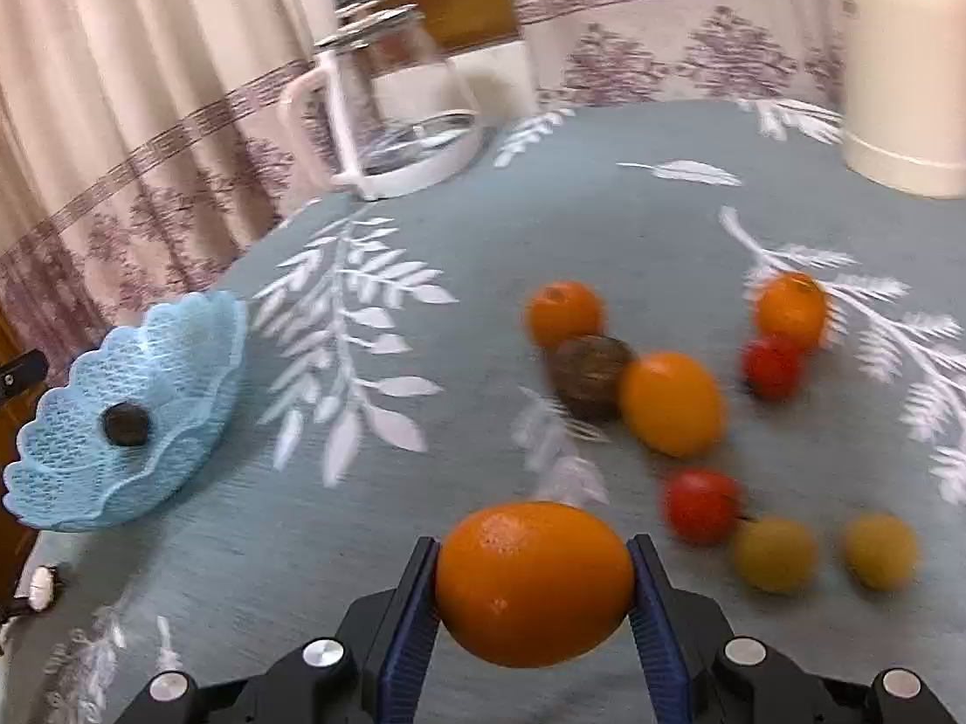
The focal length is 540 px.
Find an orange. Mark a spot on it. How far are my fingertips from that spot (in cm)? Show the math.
Where the fingertips would meet: at (538, 561), depth ≈ 12.9 cm
Orange: at (536, 583), depth ≈ 9.6 cm
Ahead = object depth − fingertip depth = 9.6 − 12.9 = -3.3 cm
Right of the fingertips ≈ -0.1 cm
Down from the fingertips ≈ -0.5 cm
Distance = √(ahead² + right² + down²) = √((-3.3)² + (-0.1)² + (-0.5)²) = 3.3 cm
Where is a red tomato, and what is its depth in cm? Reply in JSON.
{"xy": [701, 500], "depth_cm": 17.6}
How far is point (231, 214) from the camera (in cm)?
75.3
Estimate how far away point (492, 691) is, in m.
0.16
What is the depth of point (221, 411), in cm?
25.7
